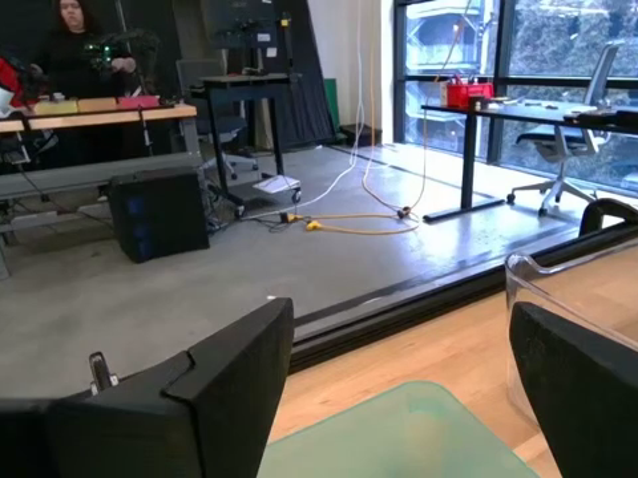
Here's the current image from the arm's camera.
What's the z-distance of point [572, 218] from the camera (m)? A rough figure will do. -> about 2.9 m
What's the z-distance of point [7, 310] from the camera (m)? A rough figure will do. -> about 2.2 m
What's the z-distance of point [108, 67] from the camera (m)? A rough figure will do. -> about 2.5 m
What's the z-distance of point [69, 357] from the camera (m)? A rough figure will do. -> about 1.8 m
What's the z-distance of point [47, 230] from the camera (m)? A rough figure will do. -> about 3.2 m
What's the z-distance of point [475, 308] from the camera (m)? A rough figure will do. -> about 0.4 m
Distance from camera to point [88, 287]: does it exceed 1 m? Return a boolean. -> true
